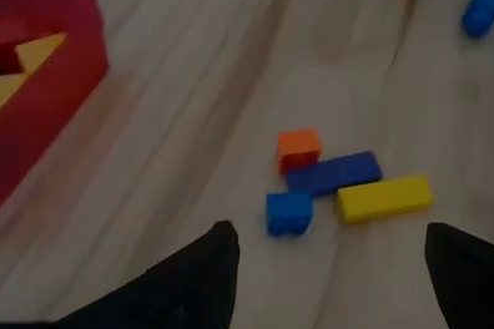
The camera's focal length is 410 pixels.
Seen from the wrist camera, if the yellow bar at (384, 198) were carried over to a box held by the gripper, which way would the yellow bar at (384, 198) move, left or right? Left
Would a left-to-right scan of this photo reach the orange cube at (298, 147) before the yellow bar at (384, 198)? Yes
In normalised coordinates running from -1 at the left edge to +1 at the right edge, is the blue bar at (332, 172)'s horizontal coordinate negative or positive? Positive
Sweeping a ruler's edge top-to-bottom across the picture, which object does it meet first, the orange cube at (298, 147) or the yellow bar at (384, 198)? The orange cube
